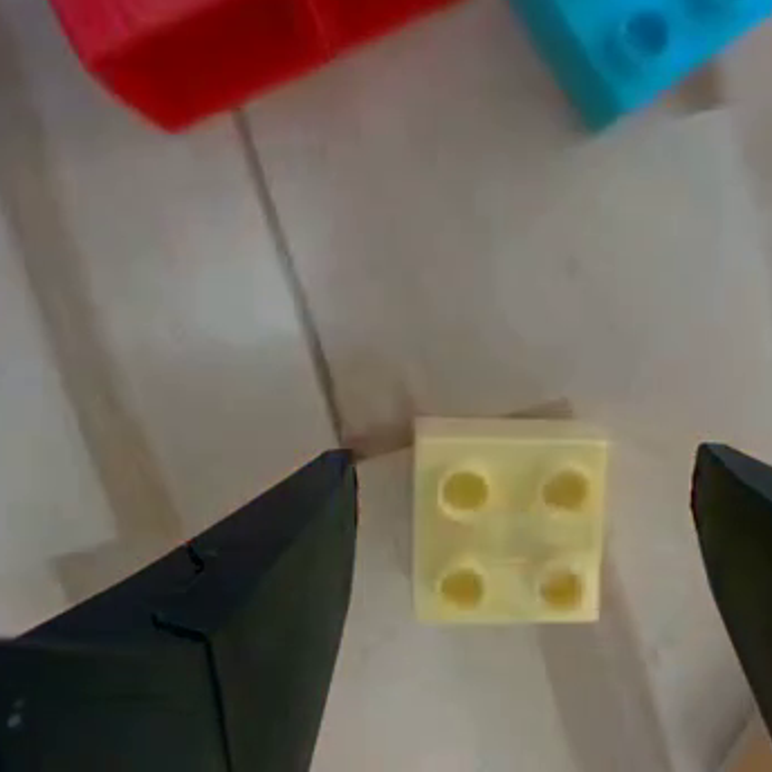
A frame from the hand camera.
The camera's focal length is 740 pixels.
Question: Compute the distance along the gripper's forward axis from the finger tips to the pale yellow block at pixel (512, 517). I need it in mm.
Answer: Estimated 10 mm.

